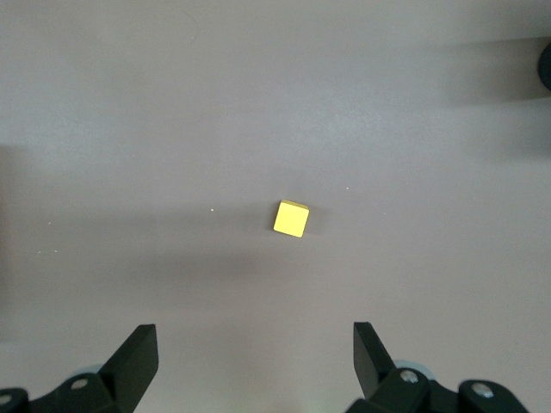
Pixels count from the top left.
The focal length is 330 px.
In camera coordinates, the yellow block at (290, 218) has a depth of 555 mm.
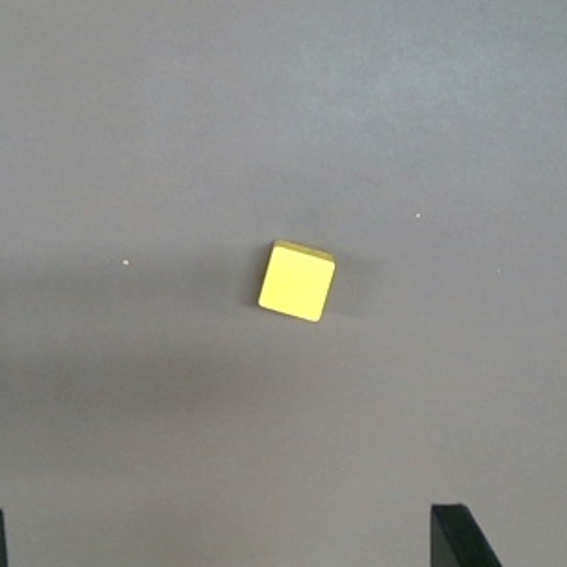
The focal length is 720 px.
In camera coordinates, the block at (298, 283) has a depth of 555 mm.
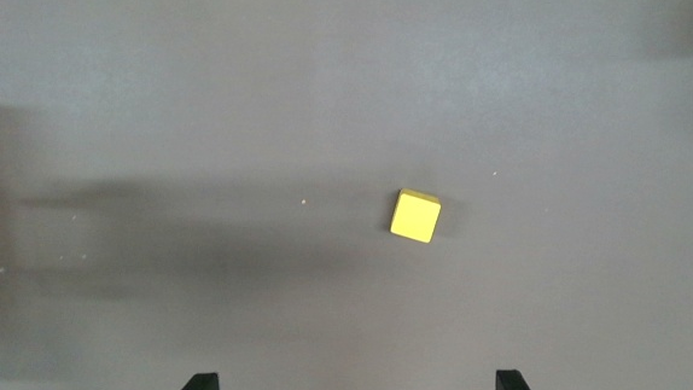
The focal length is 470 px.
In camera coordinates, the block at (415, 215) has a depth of 554 mm.
